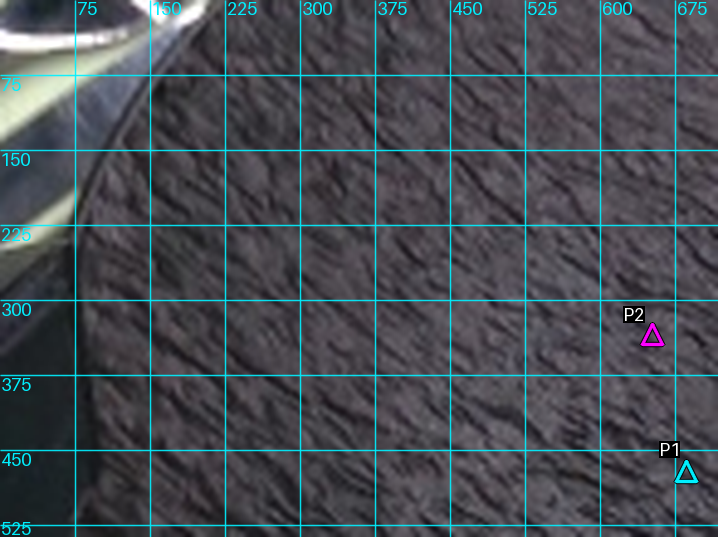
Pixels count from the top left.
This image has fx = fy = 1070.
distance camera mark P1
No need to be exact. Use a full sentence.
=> Mark P1 is at a depth of 17 cm.
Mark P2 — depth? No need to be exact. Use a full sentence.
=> Measured from the camera, mark P2 is 17 cm away.
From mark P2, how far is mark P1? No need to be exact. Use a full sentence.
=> The segment joining mark P2 and mark P1 has a length of 2 cm.
